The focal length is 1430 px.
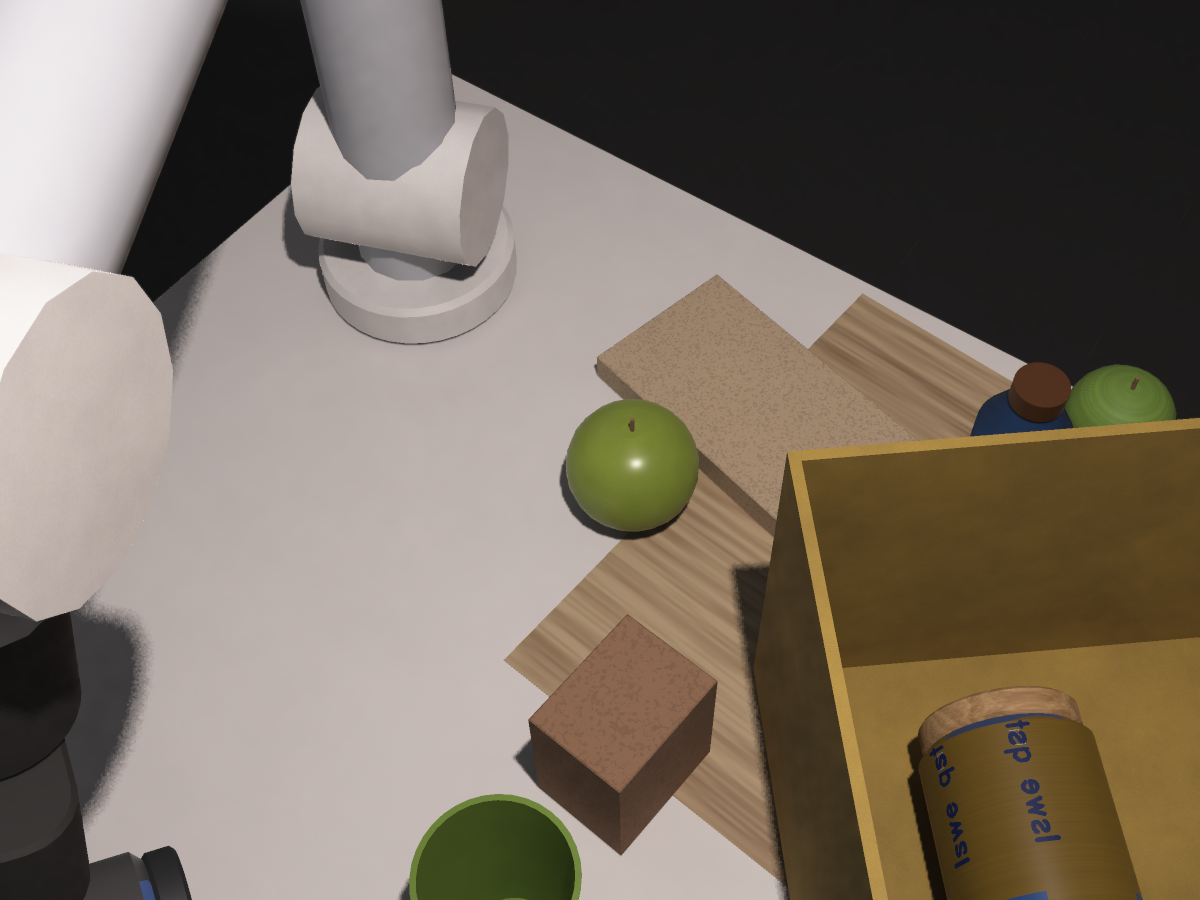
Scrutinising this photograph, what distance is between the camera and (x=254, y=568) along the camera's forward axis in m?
0.86

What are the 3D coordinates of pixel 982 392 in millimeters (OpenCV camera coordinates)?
(246, -37, 920)

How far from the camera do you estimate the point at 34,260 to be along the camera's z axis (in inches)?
15.42

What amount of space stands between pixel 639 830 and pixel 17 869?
0.35 m

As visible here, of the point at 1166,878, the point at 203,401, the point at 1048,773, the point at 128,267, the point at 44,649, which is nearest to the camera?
the point at 44,649

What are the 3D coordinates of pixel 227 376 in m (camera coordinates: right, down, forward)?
(-0.245, -0.048, 0.940)

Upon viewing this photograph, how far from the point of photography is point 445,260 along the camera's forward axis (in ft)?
2.96

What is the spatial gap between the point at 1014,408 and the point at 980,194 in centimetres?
146.7

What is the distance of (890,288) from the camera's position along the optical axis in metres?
2.04

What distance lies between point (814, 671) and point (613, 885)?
210 millimetres

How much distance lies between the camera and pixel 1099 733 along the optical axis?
784mm

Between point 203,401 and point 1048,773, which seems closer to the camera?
point 1048,773

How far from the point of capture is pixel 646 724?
27.47 inches

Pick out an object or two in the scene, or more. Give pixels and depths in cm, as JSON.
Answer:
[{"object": "box", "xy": [742, 392], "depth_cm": 89.8}]

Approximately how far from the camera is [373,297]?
3.052ft

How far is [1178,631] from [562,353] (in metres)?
0.41

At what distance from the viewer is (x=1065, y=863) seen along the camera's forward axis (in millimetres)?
654

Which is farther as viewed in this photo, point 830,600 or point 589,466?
point 589,466
